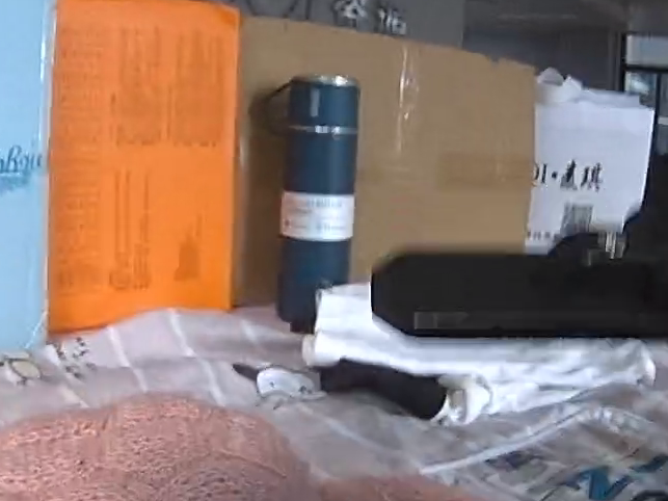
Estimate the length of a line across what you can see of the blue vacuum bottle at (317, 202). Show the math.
Real span ~ 6.3 cm
Opposite edges: (281, 201), (353, 204)
Span in pixels = sqrt((353 - 281)**2 + (204 - 201)**2) = 72 px
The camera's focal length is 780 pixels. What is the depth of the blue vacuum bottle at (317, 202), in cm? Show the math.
Depth = focal length * real span / span in pixels = 780 * 6.3 / 72 = 68.2 cm
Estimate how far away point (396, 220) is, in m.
0.81
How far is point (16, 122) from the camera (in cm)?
49.1
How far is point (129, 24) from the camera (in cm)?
58.9
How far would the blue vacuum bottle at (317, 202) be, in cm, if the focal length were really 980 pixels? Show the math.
Depth = focal length * real span / span in pixels = 980 * 6.3 / 72 = 85.8 cm
